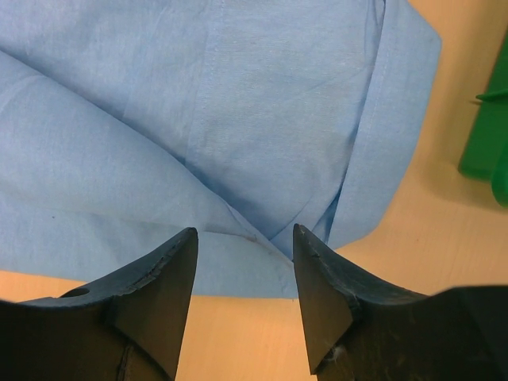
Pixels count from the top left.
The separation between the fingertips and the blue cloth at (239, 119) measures 7.8cm.
